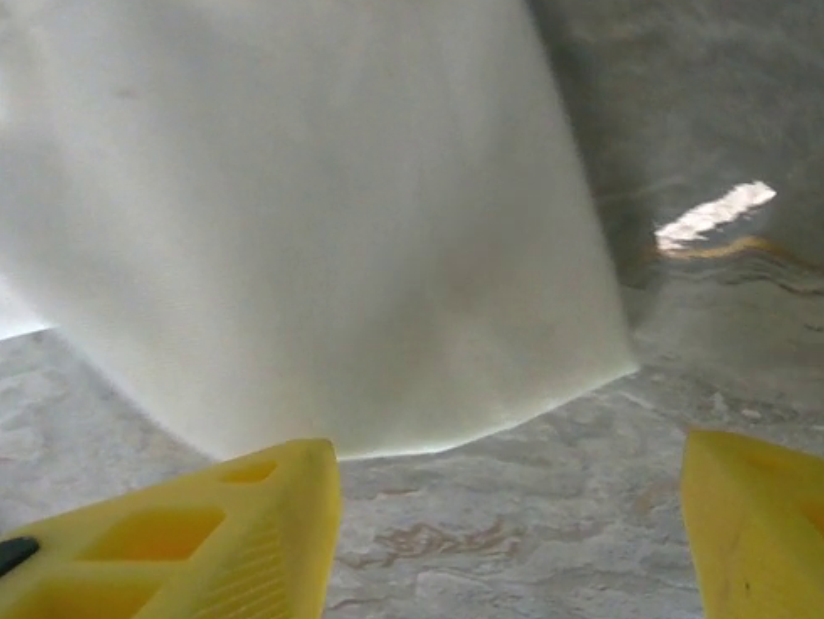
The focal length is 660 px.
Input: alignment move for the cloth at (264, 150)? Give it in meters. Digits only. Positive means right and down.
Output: -0.039, -0.037
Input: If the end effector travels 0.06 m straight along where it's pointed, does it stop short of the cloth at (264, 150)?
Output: nope
